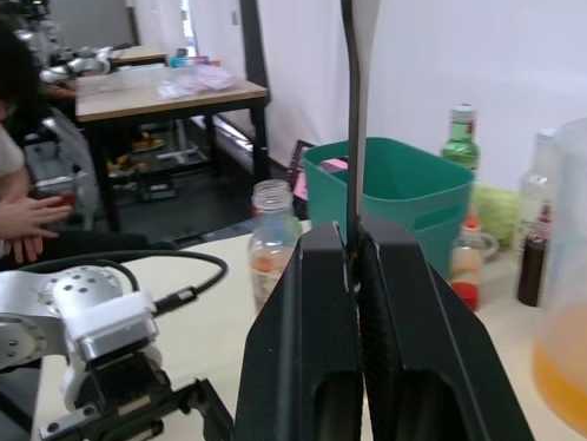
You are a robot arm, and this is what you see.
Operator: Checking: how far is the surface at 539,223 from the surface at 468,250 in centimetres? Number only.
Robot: 9.5
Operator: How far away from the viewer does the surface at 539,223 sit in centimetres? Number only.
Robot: 56.5
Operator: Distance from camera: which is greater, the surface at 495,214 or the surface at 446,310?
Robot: surface at 495,214
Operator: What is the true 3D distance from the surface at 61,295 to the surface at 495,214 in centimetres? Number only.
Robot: 58.4
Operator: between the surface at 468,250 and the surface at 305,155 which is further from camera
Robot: surface at 305,155
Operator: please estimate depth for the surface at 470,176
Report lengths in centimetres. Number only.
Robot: 59.8
